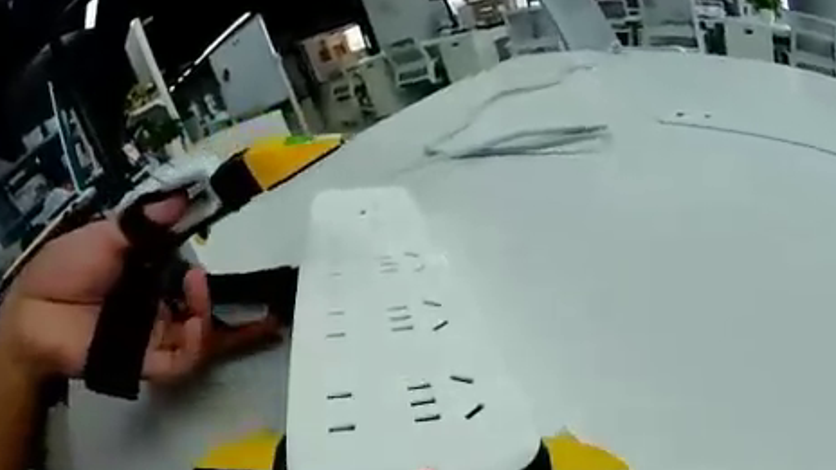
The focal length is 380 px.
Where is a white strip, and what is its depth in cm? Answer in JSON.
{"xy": [399, 353], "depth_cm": 12.0}
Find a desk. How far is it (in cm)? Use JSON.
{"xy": [737, 281], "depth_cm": 14.1}
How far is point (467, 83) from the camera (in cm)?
72.0
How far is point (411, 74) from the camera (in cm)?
355.5
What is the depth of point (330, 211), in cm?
24.4
